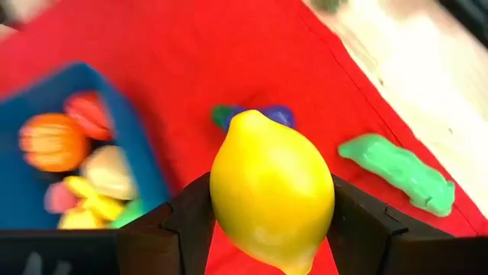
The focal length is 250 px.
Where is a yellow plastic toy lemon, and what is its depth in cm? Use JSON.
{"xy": [271, 186], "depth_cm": 7.7}
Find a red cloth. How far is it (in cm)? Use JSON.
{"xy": [192, 54], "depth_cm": 24.8}
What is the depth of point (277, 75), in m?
0.233
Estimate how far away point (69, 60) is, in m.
0.264
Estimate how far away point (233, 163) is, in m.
0.082
